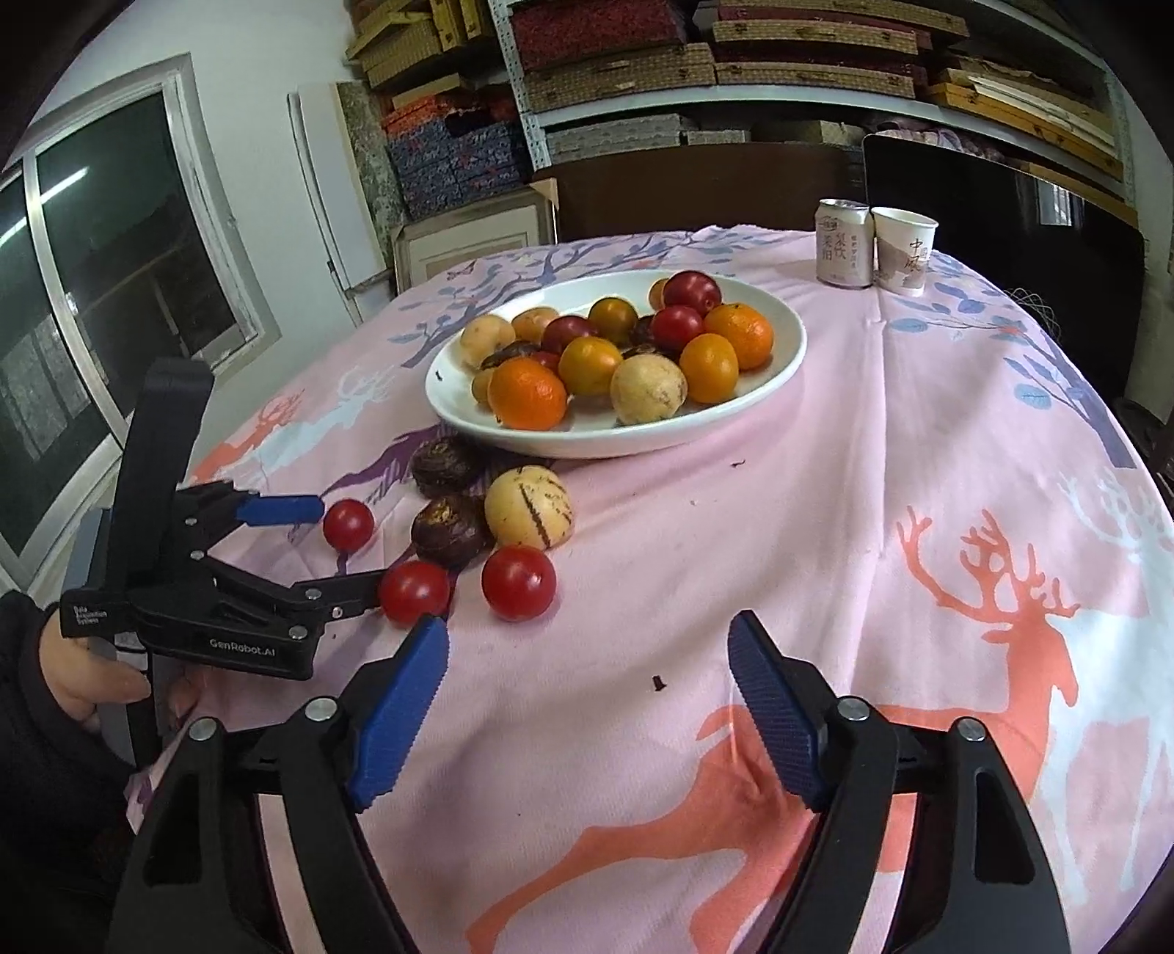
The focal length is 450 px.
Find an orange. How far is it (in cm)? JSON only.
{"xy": [527, 395], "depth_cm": 23.4}
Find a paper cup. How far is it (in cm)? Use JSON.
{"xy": [902, 233], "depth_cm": 30.0}
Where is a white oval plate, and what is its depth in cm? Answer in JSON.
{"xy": [577, 439], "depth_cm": 20.3}
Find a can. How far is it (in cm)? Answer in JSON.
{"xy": [845, 230], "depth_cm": 33.5}
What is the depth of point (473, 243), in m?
1.245
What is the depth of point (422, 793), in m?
0.128
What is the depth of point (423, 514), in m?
0.213
